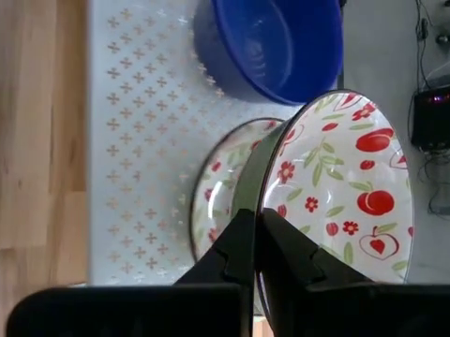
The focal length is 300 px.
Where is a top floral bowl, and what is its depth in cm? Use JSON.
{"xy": [324, 172], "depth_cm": 17.4}
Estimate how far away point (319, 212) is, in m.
0.180
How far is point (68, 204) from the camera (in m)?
0.291
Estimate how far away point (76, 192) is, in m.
0.296
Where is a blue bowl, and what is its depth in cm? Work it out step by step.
Pixel: (268, 41)
Opposite edges: (197, 52), (341, 52)
Size in the image = 341 - 197 = 144 px
Actual size: about 11.4 cm
Distance = focal length * actual size / size in the image = 300 * 11.4 / 144 = 23.8 cm
